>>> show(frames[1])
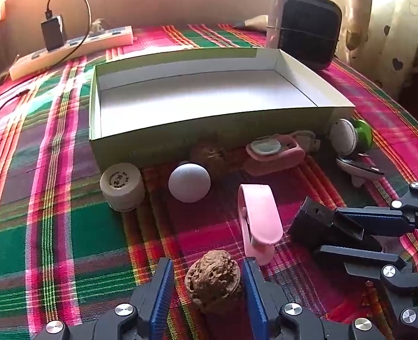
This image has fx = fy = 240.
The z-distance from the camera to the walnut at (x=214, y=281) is 9.4 cm.
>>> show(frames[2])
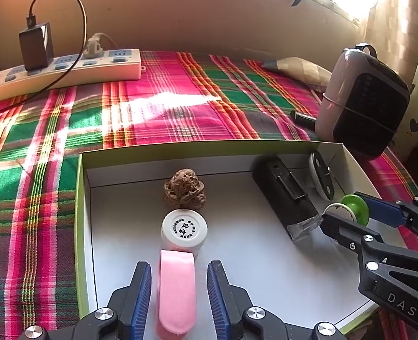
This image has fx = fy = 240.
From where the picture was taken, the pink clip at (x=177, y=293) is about 9.9 cm away.
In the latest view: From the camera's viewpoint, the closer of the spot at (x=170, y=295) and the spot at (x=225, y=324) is the spot at (x=225, y=324).
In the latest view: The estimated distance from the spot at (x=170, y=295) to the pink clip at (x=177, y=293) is 0.4 cm.
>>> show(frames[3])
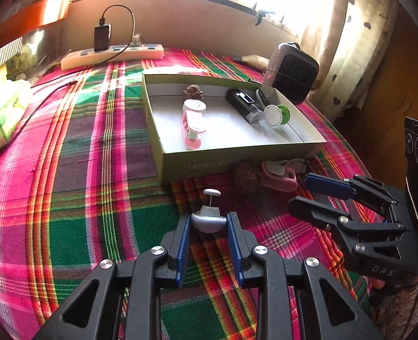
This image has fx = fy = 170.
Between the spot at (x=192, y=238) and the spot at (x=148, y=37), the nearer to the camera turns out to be the spot at (x=192, y=238).
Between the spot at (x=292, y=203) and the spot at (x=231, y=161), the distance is 6.4 cm.
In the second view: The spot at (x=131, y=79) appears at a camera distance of 29.7 cm.
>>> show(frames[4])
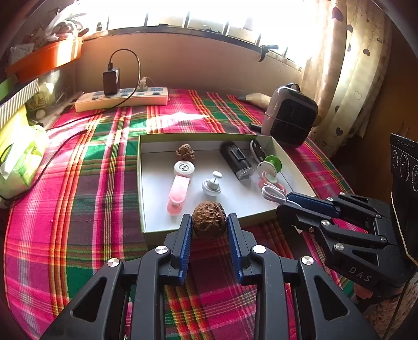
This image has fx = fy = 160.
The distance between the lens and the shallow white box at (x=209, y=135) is 24.8 cm.
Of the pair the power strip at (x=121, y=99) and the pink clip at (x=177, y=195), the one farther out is the power strip.
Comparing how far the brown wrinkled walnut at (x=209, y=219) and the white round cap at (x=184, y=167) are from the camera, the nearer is the brown wrinkled walnut.
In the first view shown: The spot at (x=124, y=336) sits 6.0 cm from the camera.
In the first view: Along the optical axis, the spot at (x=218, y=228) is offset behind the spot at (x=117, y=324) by 8.0 cm.
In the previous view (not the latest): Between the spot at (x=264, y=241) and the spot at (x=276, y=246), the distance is 1.3 cm.
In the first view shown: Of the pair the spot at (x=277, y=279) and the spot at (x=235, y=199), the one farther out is the spot at (x=235, y=199).
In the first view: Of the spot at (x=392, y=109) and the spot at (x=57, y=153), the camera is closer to the spot at (x=57, y=153).
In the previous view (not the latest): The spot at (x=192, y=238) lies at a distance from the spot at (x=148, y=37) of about 59.2 cm.
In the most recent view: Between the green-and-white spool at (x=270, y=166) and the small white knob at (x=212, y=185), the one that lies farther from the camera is the green-and-white spool.
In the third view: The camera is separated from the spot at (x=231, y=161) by 15.1 cm.
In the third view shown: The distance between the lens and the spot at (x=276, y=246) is 13.3 cm.
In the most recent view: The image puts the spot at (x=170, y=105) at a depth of 37.1 cm.
